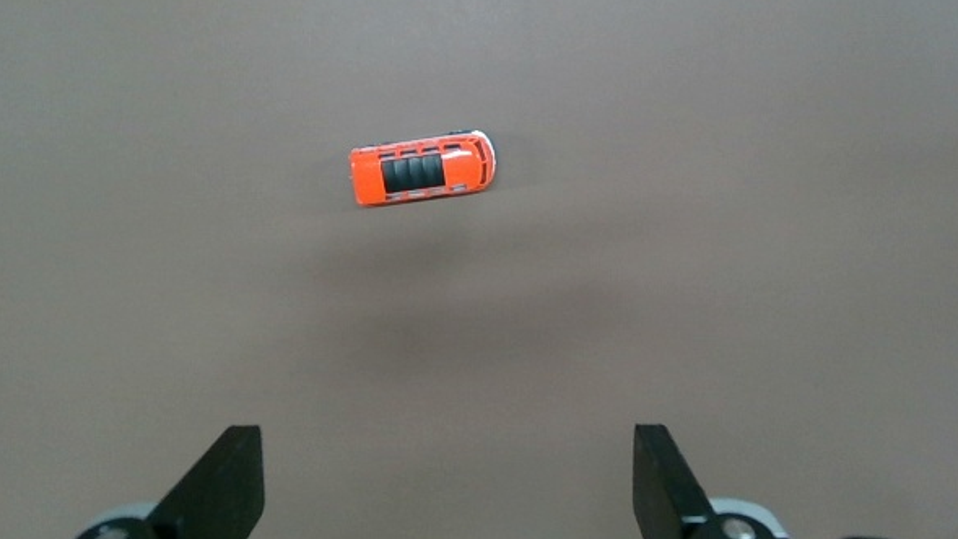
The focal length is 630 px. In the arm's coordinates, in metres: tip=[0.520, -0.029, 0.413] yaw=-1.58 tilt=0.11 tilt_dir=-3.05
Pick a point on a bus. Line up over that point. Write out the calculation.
Bus: pixel (422, 168)
Spot straight below the gripper: (472, 183)
Error right in the picture ≈ -0.041 m
Error up in the picture ≈ 0.015 m
Picture right, in the arm's axes = (cos(yaw), sin(yaw)) = (cos(-1.58), sin(-1.58)) = (-0.009, -1.000)
Picture up, in the arm's axes = (-sin(yaw), cos(yaw)) = (1.000, -0.009)
Move = error right × picture right + error up × picture up = -0.041 × (-0.009, -1.000) + 0.015 × (1.000, -0.009) = (0.015, 0.041) m
Goal = tip + move = (0.520, -0.029) + (0.015, 0.041) = (0.535, 0.012) m
Distance to move = √(0.015² + 0.041²) = 0.044 m
Lined up before moving (within 0.02 m)? 0.044 ≥ 0.02, so no
